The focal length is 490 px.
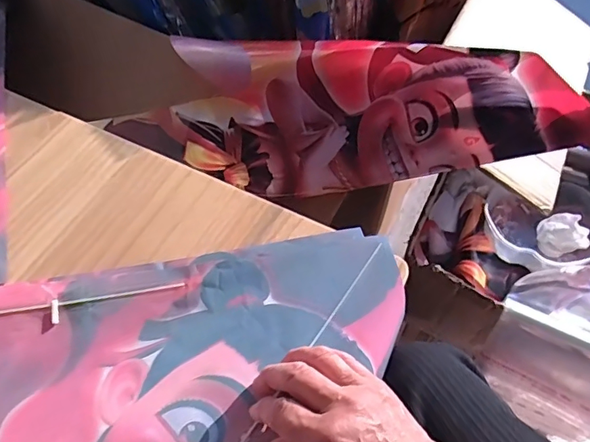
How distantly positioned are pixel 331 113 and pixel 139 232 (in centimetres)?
23.1

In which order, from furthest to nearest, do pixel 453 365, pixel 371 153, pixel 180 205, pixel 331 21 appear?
pixel 331 21, pixel 371 153, pixel 180 205, pixel 453 365

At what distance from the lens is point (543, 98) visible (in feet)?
1.70

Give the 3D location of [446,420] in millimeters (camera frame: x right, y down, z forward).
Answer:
(115, 151, 363)

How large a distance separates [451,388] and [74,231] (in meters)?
0.35

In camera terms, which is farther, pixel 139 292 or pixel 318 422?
pixel 139 292

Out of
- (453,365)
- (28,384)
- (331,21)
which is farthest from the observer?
(331,21)

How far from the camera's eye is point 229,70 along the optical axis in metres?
0.52

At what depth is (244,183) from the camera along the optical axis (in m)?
0.49

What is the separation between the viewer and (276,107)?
1.688ft

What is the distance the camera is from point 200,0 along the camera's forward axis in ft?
2.06

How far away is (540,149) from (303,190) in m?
0.27

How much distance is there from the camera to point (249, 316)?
1.273 feet

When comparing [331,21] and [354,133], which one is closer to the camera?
[354,133]

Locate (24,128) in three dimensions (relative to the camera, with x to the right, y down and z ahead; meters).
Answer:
(-0.269, -0.093, 0.501)

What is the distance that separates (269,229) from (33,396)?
0.706 ft

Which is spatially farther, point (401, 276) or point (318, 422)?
point (401, 276)

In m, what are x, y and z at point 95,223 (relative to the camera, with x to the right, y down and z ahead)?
(-0.177, 0.002, 0.445)

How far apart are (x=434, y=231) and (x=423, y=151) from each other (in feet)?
0.61

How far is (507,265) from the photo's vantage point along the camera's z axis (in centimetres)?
65.7

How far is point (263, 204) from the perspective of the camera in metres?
0.45

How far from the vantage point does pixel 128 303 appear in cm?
38.7

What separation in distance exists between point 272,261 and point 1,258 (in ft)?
0.73
